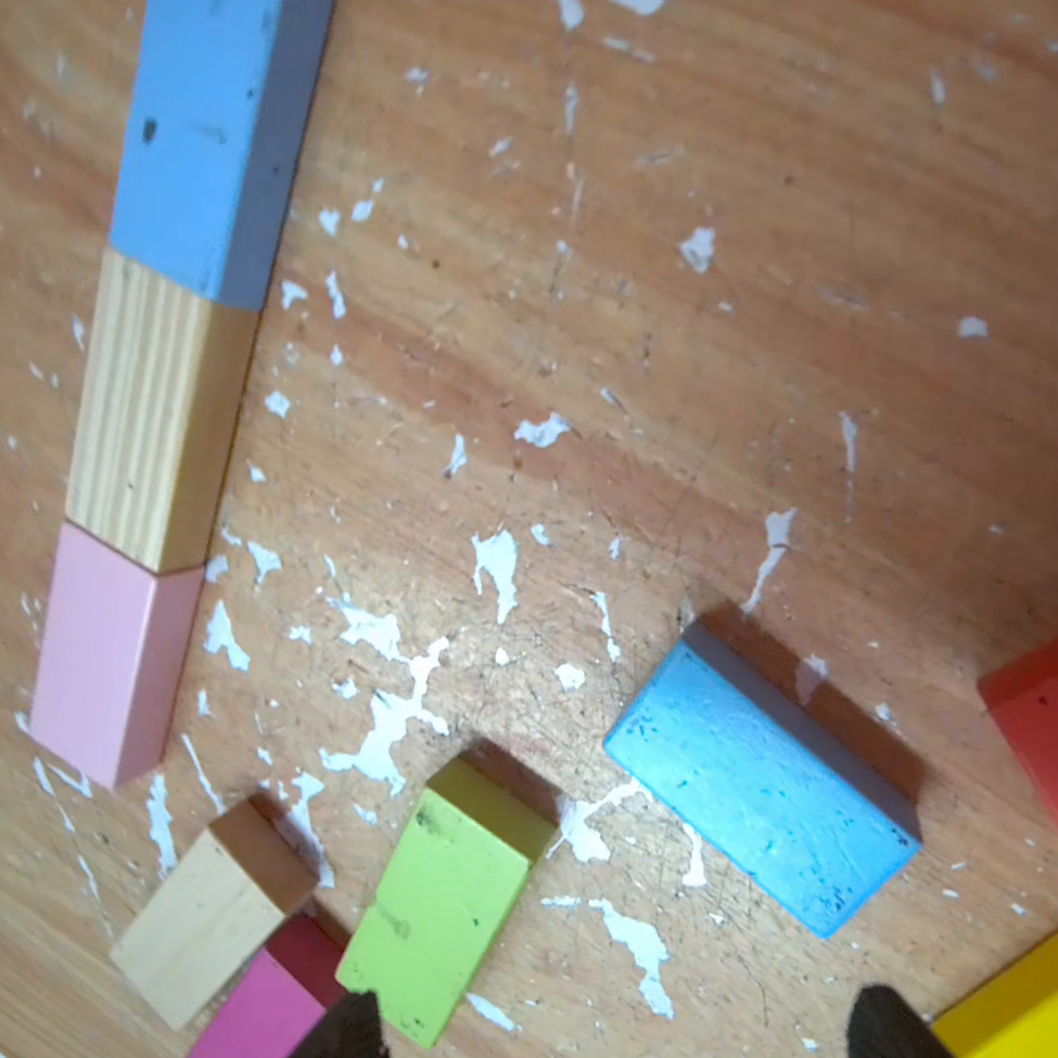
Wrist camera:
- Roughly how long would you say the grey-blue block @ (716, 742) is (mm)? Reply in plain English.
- The real-world length of the grey-blue block @ (716, 742) comes to approximately 57mm.
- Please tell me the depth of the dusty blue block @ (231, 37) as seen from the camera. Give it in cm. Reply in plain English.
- The dusty blue block @ (231, 37) lies at roughly 13.8cm from the camera.
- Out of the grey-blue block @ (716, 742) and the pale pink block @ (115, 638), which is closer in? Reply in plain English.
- Of the grey-blue block @ (716, 742) and the pale pink block @ (115, 638), the one in front from the camera's view is the grey-blue block.
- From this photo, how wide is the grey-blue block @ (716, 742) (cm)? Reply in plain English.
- The breadth of the grey-blue block @ (716, 742) is about 3.0cm.
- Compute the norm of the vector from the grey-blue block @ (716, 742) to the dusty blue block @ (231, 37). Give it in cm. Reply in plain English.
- A string stretched from the grey-blue block @ (716, 742) to the dusty blue block @ (231, 37) would measure 15.6cm.
